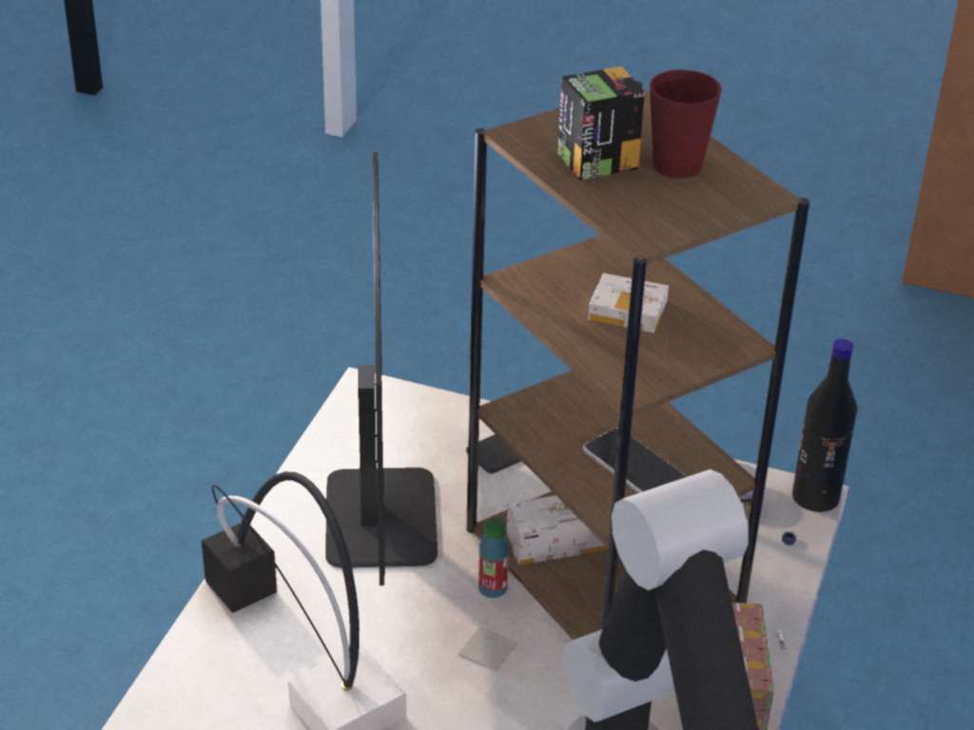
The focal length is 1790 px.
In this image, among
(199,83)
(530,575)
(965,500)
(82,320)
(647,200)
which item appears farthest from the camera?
(199,83)

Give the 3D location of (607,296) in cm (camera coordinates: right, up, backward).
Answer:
(16.1, 9.2, -240.1)

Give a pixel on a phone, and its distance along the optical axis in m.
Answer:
(640, 462), 2.518 m

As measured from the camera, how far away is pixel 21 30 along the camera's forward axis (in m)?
6.013

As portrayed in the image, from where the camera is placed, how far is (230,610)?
261.3 cm

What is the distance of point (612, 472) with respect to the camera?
2508 mm

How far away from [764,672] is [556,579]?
476mm

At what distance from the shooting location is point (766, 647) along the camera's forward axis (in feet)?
7.557

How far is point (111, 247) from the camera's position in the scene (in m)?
5.004

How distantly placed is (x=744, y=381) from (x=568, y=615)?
6.810ft

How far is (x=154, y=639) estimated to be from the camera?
12.571ft

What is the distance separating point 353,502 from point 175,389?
1.815m

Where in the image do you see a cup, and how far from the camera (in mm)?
(682, 120), 2192 mm

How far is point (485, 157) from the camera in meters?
2.354

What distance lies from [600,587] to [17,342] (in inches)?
96.66

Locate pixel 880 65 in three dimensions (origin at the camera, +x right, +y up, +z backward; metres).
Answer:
(1.308, 0.998, -5.964)

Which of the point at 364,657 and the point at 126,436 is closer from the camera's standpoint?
the point at 364,657

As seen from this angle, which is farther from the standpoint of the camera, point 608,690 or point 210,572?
point 210,572

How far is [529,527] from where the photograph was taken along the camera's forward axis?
266.0 cm
